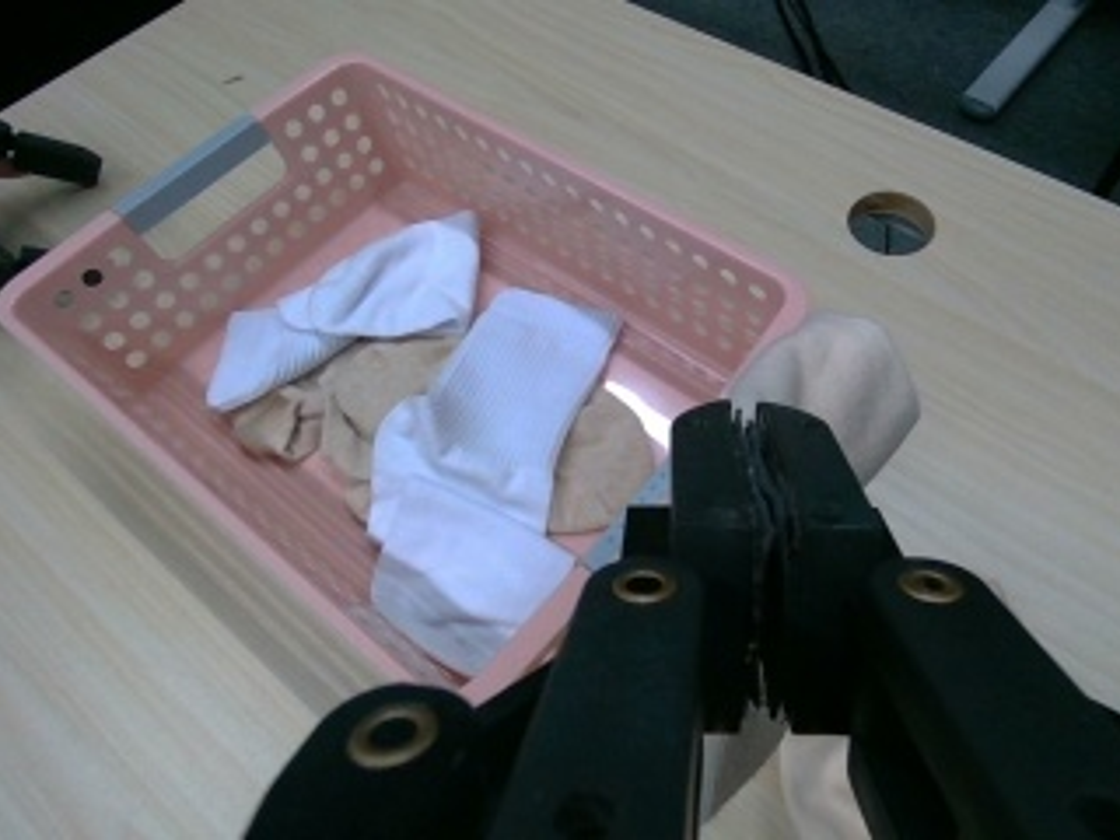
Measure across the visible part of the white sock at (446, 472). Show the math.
Actual span ≈ 8.1 cm
Endpoints: (375, 459), (550, 493)
Apparent span = sqrt((550 - 375)^2 + (493 - 459)^2) = 178 px
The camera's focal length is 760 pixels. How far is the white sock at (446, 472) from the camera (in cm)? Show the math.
Depth = focal length * actual span / apparent span = 760 * 8.1 / 178 = 34.6 cm
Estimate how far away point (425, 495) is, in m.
0.338
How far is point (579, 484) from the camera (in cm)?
35.3
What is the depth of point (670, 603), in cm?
7.0
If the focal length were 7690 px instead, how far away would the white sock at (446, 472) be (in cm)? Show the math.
Depth = focal length * actual span / apparent span = 7690 * 8.1 / 178 = 349.9 cm
